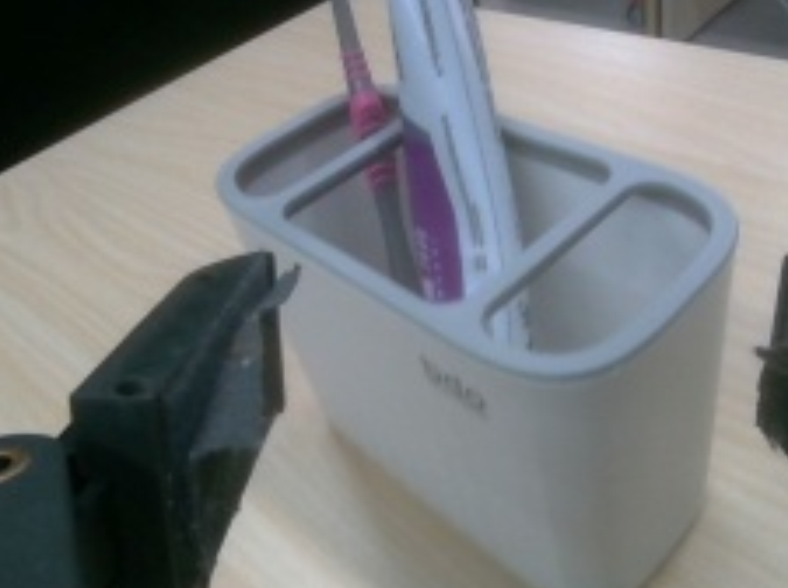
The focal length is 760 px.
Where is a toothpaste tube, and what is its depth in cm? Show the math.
Position in the image: (464, 204)
Endpoints: (402, 82), (485, 70)
Apparent span = √((485 - 402)² + (82 - 70)²) = 84 px
Real span ≈ 2.4 cm
Distance from the camera = focal length × real span / apparent span = 760 × 2.4 / 84 = 21.7 cm
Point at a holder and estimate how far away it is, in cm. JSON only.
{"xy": [544, 439], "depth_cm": 16.5}
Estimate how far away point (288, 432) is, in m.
0.298
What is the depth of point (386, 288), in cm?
17.9
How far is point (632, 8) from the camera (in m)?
2.107
